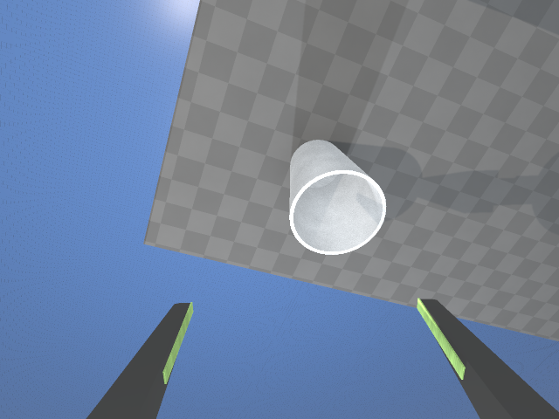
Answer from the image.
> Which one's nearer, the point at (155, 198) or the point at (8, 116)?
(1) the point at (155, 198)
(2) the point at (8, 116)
(1) the point at (155, 198)
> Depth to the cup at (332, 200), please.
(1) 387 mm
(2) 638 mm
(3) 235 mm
(1) 387 mm
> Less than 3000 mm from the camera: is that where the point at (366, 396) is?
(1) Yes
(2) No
(1) Yes
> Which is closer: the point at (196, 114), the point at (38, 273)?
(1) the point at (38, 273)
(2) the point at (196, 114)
(2) the point at (196, 114)
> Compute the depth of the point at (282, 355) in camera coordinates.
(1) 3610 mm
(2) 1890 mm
(2) 1890 mm
